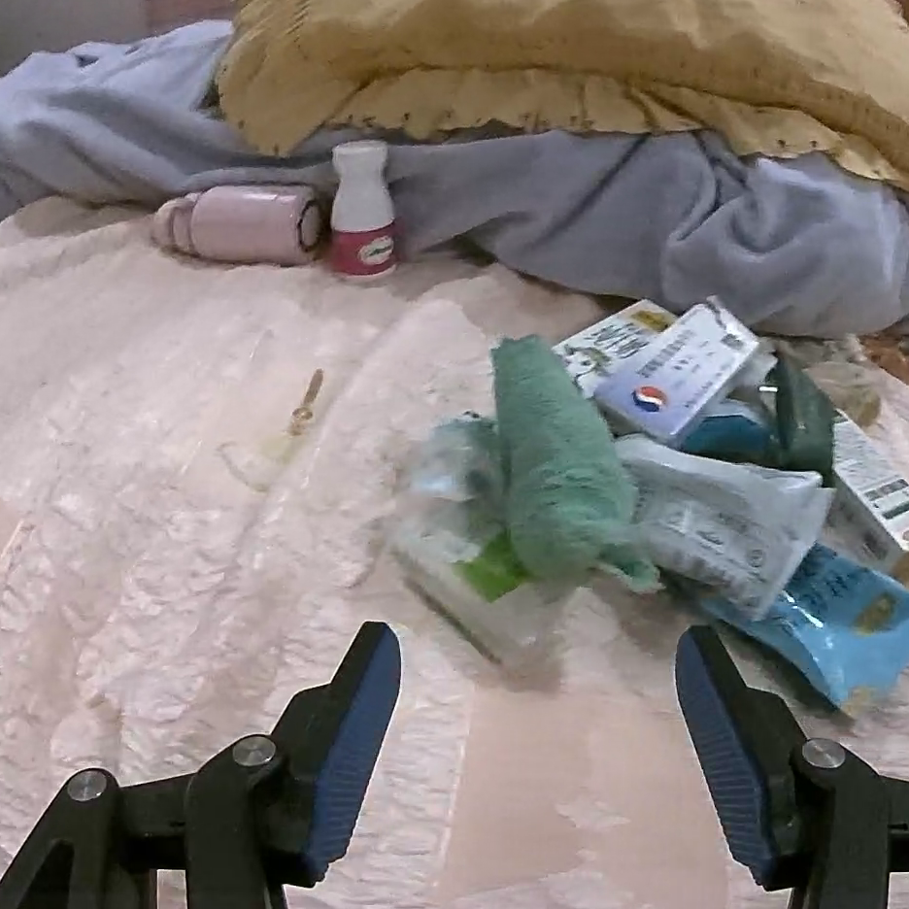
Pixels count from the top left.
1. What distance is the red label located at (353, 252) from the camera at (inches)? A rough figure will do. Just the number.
16
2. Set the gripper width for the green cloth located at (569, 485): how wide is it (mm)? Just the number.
44
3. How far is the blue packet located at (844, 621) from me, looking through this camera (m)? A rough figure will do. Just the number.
0.23
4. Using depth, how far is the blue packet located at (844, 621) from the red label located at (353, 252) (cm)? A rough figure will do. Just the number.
40
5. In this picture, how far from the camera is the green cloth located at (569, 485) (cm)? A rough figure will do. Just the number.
22
